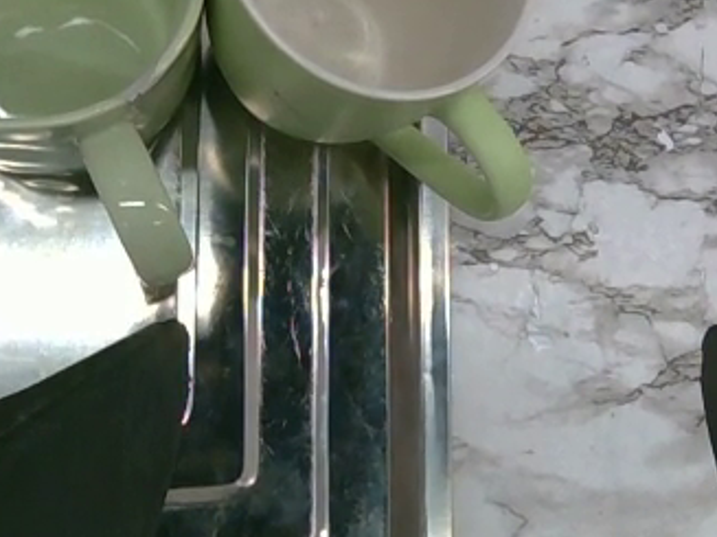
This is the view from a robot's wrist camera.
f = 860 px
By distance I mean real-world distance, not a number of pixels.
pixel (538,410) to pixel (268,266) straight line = 112 millimetres
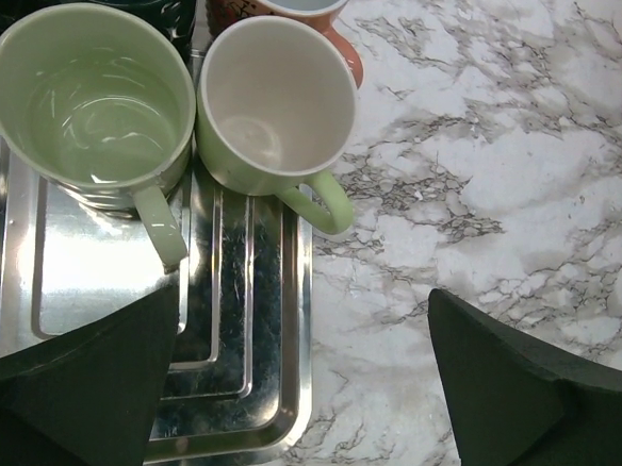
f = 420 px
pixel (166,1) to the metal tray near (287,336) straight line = 217 millimetres
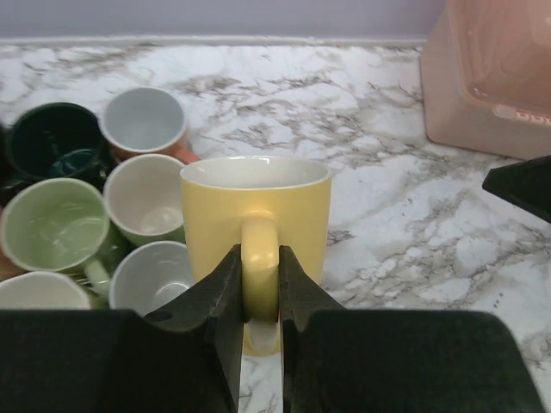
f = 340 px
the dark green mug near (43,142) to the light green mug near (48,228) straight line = 91 millimetres
